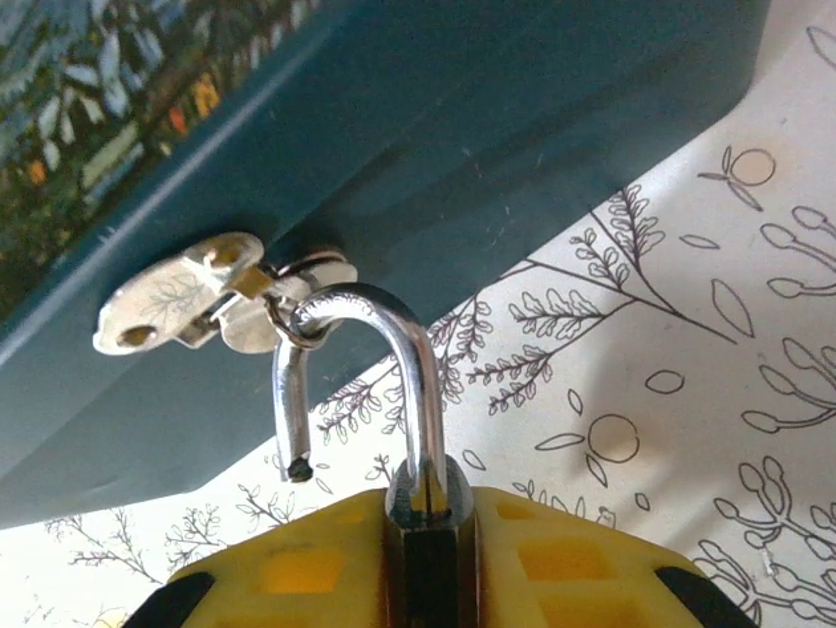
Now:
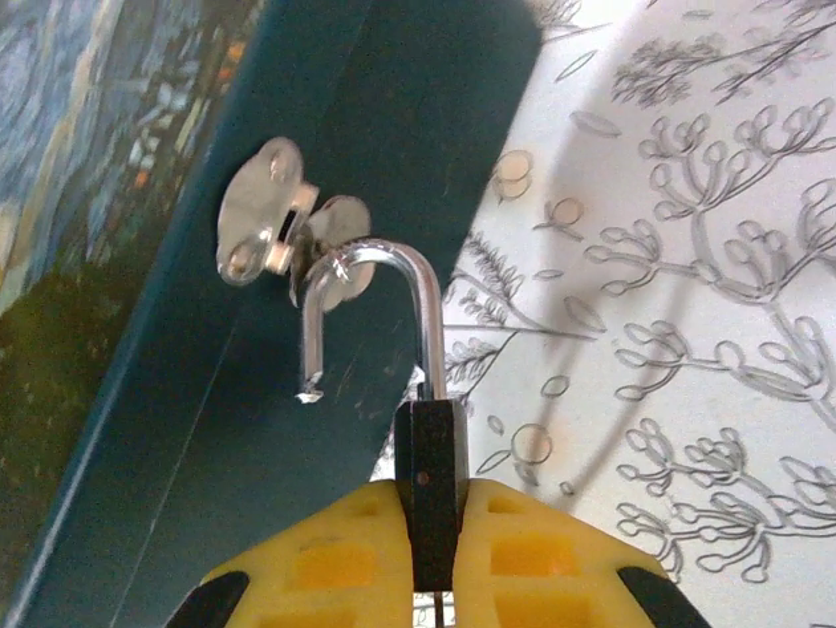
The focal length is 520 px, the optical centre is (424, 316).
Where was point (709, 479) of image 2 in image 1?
[827, 552]
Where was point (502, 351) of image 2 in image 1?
[608, 318]
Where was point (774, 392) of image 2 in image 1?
out of view
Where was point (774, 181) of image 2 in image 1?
out of view
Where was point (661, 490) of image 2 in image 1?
[762, 542]
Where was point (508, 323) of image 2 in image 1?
[626, 287]
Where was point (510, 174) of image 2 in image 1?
hidden
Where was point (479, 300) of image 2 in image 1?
[596, 247]
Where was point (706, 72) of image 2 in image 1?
out of view
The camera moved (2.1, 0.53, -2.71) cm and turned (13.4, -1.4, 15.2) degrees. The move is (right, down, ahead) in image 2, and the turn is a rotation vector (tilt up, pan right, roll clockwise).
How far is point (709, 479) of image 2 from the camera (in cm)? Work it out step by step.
Match in image 1: (827, 552)
Lens distortion: small
Corrected for the turn = (827, 552) rotated by (-13.4, 1.4, -15.2) degrees = (972, 583)
Disparity in x = 972 - 709 = 263 px
Pixels from centre = 972 - 424 = 548 px
Depth = (focal length * move right - pixels from centre * move ahead) / disparity = (520 * 2.1 - 548 * (-2.71)) / 263 = (1092 - (-1485.08)) / 263 = 2577.08 / 263 = 9.8 cm
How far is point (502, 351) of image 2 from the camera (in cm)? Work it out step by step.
Match in image 1: (608, 318)
Lens distortion: small
Corrected for the turn = (608, 318) rotated by (-13.4, 1.4, -15.2) degrees = (636, 389)
Disparity in x = 636 - 502 = 134 px
Pixels from centre = 636 - 424 = 212 px
Depth = (focal length * move right - pixels from centre * move ahead) / disparity = (520 * 2.1 - 212 * (-2.71)) / 134 = (1092 - (-574.52)) / 134 = 1666.52 / 134 = 12.4 cm
